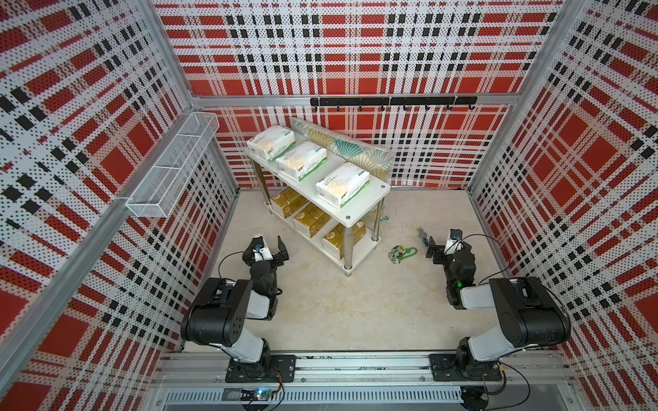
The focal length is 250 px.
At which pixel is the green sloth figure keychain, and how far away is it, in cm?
(398, 253), 98.9 cm
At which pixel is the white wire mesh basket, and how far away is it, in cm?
(156, 197), 69.3 cm
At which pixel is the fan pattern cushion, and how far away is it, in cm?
(379, 159), 80.8 cm
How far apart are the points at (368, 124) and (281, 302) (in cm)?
76.5
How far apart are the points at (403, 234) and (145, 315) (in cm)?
91.8
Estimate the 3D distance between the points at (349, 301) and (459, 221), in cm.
60.6
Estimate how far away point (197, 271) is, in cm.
97.3
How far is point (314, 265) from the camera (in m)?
0.97
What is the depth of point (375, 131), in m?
1.05
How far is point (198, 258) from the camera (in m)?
0.98
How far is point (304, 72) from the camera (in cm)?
85.7
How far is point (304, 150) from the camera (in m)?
0.78
